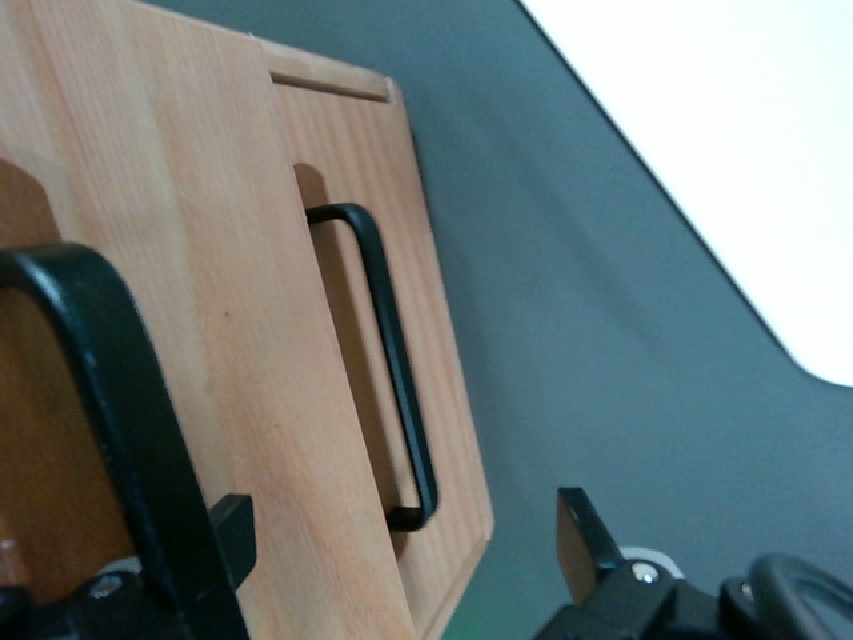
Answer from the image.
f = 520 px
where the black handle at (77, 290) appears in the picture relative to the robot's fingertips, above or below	above
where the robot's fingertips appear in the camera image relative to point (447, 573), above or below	above
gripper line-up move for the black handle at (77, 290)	49 millimetres left; 67 millimetres up
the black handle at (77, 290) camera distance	84 millimetres
